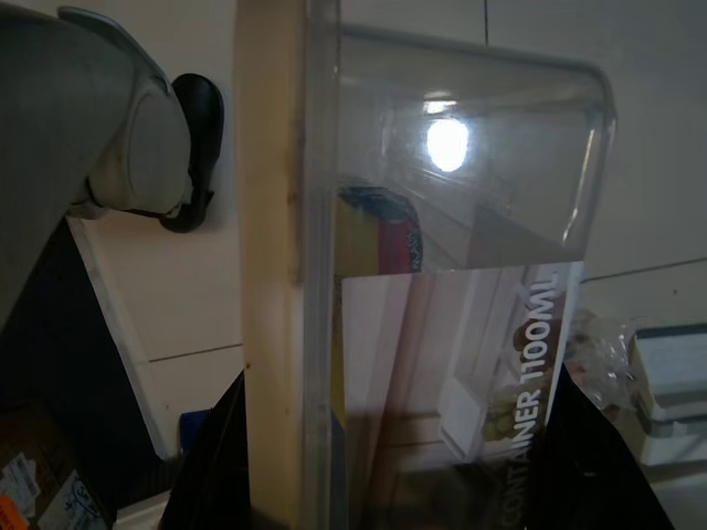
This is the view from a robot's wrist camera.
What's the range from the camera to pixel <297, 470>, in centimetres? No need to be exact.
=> 6 centimetres
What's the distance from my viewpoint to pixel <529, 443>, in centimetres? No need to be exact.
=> 8 centimetres
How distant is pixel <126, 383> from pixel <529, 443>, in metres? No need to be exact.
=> 0.69 metres
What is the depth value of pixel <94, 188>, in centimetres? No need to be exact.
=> 24 centimetres
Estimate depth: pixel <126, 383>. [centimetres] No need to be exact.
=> 64 centimetres
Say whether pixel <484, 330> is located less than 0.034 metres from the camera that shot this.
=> no
